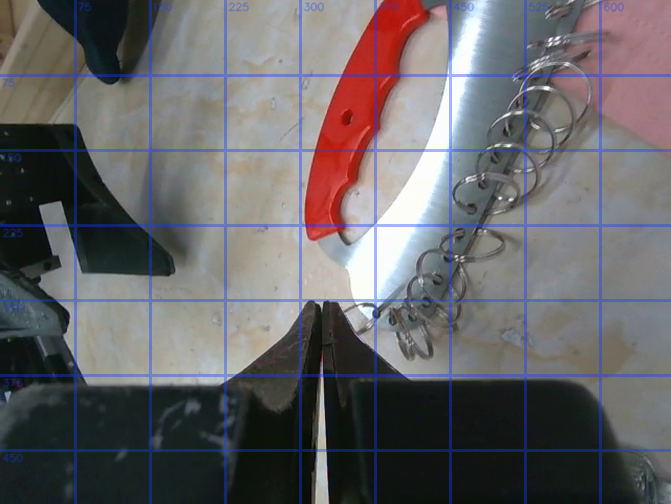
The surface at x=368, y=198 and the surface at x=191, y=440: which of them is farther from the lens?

The surface at x=368, y=198.

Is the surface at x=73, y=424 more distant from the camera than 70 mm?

No.

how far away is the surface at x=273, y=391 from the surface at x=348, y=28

180 mm.

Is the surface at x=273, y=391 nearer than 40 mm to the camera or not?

No.

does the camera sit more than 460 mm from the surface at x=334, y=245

No.

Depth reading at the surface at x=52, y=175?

265 mm.

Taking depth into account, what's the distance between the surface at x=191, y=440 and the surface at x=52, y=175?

298 mm.

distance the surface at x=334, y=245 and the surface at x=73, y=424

166 mm.

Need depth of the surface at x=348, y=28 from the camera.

193 mm.

